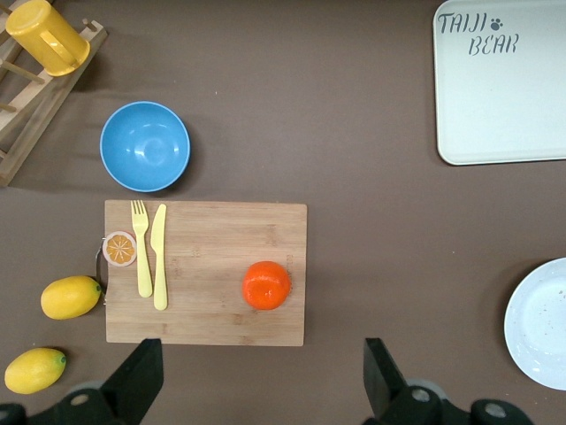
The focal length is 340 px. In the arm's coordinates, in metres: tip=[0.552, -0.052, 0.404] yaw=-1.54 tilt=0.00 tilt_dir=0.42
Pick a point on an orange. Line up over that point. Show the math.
Orange: at (266, 285)
Where the gripper would land: (280, 233)
Offset right in the picture: about -0.020 m
Offset up in the picture: about -0.067 m
Picture right, in the arm's axes = (cos(yaw), sin(yaw)) = (cos(-1.54), sin(-1.54)) = (0.031, -1.000)
Picture up, in the arm's axes = (-sin(yaw), cos(yaw)) = (1.000, 0.031)
Move = offset right * picture right + offset up * picture up = -0.020 * (0.031, -1.000) + (-0.067) * (1.000, 0.031) = (-0.068, 0.018) m
Target = tip + move = (0.552, -0.052) + (-0.068, 0.018) = (0.484, -0.034) m
Length of the move = sqrt((-0.068)^2 + 0.018^2) = 0.070 m
Lined up before the move (within 0.02 m)? 0.070 >= 0.02, so no
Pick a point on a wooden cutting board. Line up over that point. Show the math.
Wooden cutting board: at (215, 239)
Where the gripper would land: (280, 233)
Offset right in the picture: about -0.106 m
Offset up in the picture: about -0.008 m
Picture right, in the arm's axes = (cos(yaw), sin(yaw)) = (cos(-1.54), sin(-1.54)) = (0.031, -1.000)
Picture up, in the arm's axes = (-sin(yaw), cos(yaw)) = (1.000, 0.031)
Move = offset right * picture right + offset up * picture up = -0.106 * (0.031, -1.000) + (-0.008) * (1.000, 0.031) = (-0.011, 0.106) m
Target = tip + move = (0.552, -0.052) + (-0.011, 0.106) = (0.541, 0.054) m
Length of the move = sqrt((-0.011)^2 + 0.106^2) = 0.107 m
Lined up before the move (within 0.02 m)? 0.107 >= 0.02, so no
